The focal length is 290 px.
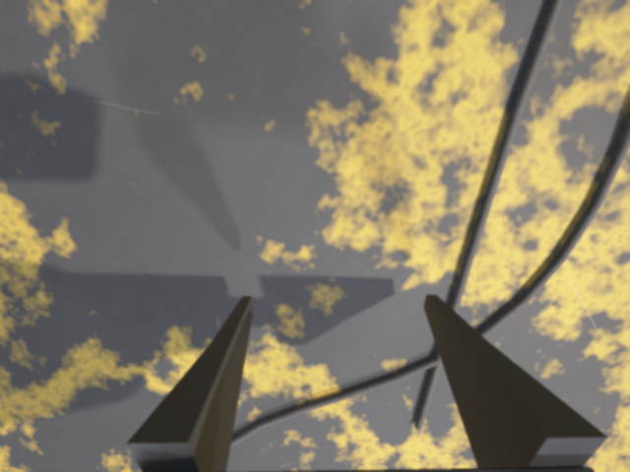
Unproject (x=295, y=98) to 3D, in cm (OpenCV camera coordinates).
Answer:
(-0.7, -5.0, 10.5)

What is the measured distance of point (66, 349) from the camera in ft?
0.453

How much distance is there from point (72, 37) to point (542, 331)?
0.217m

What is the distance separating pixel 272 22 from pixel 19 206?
0.125m

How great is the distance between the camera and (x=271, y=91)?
0.105 metres

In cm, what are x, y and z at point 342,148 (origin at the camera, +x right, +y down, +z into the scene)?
(1.0, -3.3, 10.9)

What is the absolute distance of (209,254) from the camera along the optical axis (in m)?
0.122

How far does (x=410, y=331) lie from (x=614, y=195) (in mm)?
93

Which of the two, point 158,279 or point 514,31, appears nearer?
point 514,31

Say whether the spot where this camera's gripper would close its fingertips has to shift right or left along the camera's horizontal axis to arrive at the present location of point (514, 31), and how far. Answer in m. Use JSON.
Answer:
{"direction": "right", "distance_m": 0.058}

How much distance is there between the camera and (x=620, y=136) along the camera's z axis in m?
0.104

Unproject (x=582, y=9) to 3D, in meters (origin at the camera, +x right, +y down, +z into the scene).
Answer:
(0.087, -0.074, 0.095)

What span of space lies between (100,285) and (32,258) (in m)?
0.030

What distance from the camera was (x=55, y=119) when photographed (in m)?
0.110

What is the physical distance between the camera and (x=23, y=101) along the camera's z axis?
0.109 meters

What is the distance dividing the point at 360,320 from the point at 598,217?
101mm

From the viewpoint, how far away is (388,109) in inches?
4.14

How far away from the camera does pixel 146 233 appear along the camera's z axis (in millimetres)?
121

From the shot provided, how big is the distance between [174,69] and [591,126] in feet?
0.493

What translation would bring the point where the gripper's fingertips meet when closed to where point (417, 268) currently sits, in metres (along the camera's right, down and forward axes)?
(0.033, -0.011, 0.010)

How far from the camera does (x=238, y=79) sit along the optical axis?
0.342ft

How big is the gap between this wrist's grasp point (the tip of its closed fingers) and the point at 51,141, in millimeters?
127

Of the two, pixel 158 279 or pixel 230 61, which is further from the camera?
pixel 158 279
